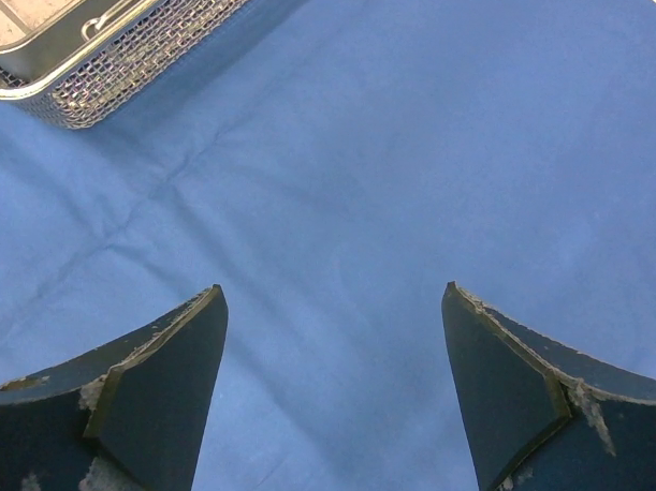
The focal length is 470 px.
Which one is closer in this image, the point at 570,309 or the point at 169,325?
the point at 169,325

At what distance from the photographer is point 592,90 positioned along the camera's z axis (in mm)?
329

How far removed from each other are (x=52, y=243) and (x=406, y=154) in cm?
23.2

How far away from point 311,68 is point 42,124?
180 mm

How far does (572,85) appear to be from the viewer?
0.33 meters

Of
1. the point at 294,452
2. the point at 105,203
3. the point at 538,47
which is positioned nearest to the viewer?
the point at 294,452

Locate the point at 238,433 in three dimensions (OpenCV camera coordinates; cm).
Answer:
(-5.2, 11.1, 27.3)

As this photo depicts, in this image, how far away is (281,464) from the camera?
27.1 centimetres

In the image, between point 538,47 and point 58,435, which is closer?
point 58,435

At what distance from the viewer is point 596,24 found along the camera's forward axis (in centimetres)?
34.0

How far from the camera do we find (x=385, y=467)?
274 mm

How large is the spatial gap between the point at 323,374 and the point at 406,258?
0.09 meters

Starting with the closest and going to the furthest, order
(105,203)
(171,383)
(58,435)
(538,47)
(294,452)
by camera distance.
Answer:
(58,435) → (171,383) → (294,452) → (105,203) → (538,47)

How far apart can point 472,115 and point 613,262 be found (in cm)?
13.7

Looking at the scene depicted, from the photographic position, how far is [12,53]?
0.25m

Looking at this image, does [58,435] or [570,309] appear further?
[570,309]

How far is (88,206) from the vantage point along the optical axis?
29.4 centimetres

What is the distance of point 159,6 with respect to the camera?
25.7 centimetres

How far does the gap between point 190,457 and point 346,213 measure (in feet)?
0.68

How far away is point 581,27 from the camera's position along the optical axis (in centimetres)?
33.9

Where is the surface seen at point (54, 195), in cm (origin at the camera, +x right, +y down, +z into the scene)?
(-17.2, -3.1, 29.4)

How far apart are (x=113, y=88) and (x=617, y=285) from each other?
346 mm

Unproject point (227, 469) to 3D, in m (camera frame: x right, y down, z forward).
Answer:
(-0.058, 0.130, 0.269)
